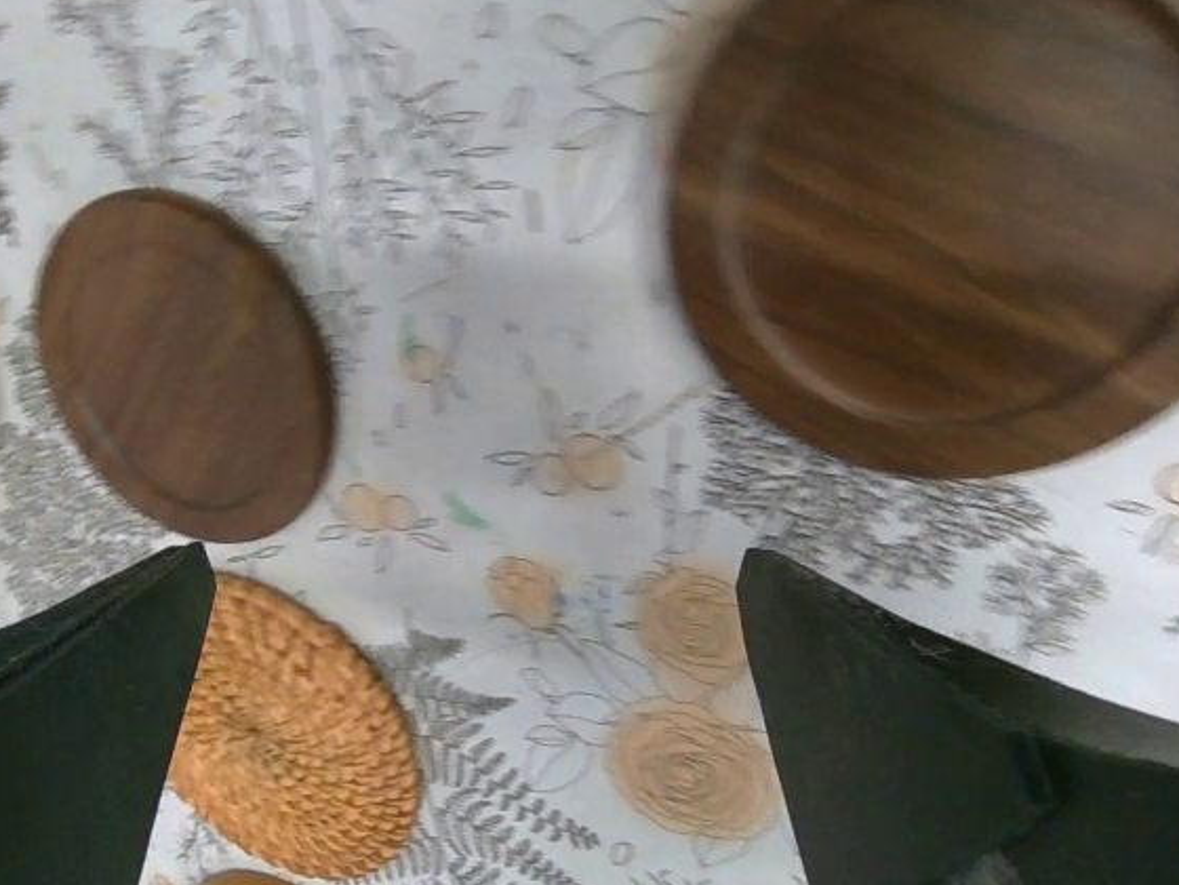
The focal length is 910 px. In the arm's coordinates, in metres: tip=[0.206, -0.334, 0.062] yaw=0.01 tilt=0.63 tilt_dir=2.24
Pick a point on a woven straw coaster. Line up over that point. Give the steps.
Woven straw coaster: pixel (291, 768)
Where the gripper would land: (572, 463)
Gap right in the picture ≈ -0.081 m
Gap up in the picture ≈ -0.110 m
Picture right, in the arm's axes = (cos(yaw), sin(yaw)) = (cos(0.01), sin(0.01)) = (1.000, 0.010)
Picture up, in the arm's axes = (-sin(yaw), cos(yaw)) = (-0.010, 1.000)
Move = gap right · picture right + gap up · picture up = -0.081 · (1.000, 0.010) + (-0.110) · (-0.010, 1.000) = (-0.080, -0.111) m
Goal = tip + move = (0.206, -0.334) + (-0.080, -0.111) = (0.126, -0.445) m
Length of the move = √((-0.080)² + (-0.111)²) = 0.137 m
Lined up before moving (within 0.02 m)? 0.137 ≥ 0.02, so no
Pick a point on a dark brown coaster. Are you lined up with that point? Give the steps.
Dark brown coaster: pixel (996, 173)
Where the gripper would land: (572, 463)
Gap right in the picture ≈ 0.069 m
Gap up in the picture ≈ 0.062 m
Picture right, in the arm's axes = (cos(yaw), sin(yaw)) = (cos(0.01), sin(0.01)) = (1.000, 0.010)
Picture up, in the arm's axes = (-sin(yaw), cos(yaw)) = (-0.010, 1.000)
Move = gap right · picture right + gap up · picture up = 0.069 · (1.000, 0.010) + 0.062 · (-0.010, 1.000) = (0.068, 0.063) m
Goal = tip + move = (0.206, -0.334) + (0.068, 0.063) = (0.274, -0.271) m
Length of the move = √(0.068² + 0.063²) = 0.093 m
Lined up (within 0.02 m)? 0.093 ≥ 0.02, so no
